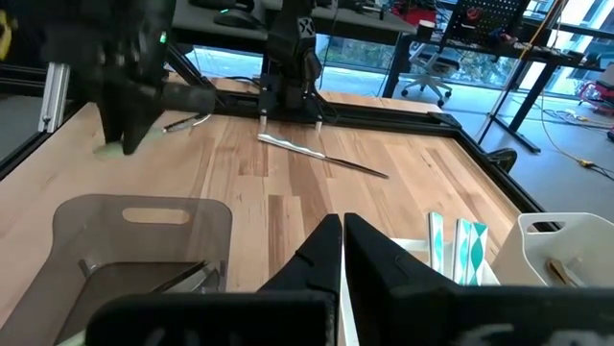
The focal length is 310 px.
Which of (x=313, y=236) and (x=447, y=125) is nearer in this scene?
(x=313, y=236)

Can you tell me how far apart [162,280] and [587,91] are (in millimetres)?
5146

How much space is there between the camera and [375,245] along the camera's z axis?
0.078 m

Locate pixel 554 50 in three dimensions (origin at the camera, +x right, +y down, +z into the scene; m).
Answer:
(1.815, -0.928, 2.318)

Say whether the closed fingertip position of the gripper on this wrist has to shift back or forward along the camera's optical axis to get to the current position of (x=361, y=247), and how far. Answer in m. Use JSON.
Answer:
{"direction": "back", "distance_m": 0.032}

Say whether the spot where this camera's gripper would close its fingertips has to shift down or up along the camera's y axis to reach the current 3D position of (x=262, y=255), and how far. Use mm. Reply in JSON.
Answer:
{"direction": "down", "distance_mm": 72}

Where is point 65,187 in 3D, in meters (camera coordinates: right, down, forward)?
(-0.300, 0.017, 0.373)

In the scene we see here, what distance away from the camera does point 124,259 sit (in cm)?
30.5

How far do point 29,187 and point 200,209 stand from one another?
0.246m

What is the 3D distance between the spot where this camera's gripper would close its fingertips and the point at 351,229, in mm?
20

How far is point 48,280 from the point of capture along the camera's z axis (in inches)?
9.72

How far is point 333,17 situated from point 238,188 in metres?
0.639

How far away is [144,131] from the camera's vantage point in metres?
0.361

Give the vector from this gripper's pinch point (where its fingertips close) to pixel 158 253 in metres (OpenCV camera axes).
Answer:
(-0.165, 0.061, 0.201)

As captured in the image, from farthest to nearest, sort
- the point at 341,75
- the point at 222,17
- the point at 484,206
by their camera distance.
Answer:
the point at 341,75 > the point at 222,17 > the point at 484,206

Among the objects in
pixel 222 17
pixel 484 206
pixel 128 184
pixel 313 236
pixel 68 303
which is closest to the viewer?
pixel 313 236

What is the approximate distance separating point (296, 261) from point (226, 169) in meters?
0.408

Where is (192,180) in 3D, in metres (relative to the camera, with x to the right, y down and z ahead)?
(-0.165, 0.009, 0.426)

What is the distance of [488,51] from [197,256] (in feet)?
7.847

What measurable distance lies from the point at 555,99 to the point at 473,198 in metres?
4.326

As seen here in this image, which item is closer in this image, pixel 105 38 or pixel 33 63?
pixel 105 38

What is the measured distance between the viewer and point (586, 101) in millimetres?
3870

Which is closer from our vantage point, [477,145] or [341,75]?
[477,145]

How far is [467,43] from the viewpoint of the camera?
2.061m

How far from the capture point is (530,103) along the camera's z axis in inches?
113.46

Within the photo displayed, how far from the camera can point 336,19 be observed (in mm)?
852

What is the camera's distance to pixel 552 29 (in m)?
2.241
